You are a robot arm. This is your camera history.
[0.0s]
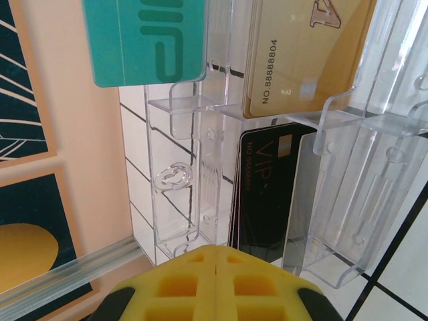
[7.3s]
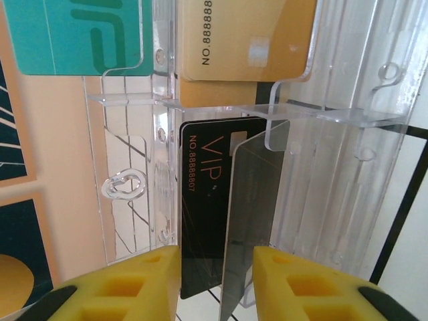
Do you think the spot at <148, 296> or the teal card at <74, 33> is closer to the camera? the spot at <148, 296>
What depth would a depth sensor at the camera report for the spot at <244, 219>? approximately 4.3 inches
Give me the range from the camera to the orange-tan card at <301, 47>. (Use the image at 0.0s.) approximately 4.1 inches
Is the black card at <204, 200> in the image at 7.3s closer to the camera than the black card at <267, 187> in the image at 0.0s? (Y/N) Y
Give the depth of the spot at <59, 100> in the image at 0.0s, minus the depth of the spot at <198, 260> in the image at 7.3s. 10.7 inches
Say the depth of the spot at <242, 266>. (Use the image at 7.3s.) approximately 4.7 inches
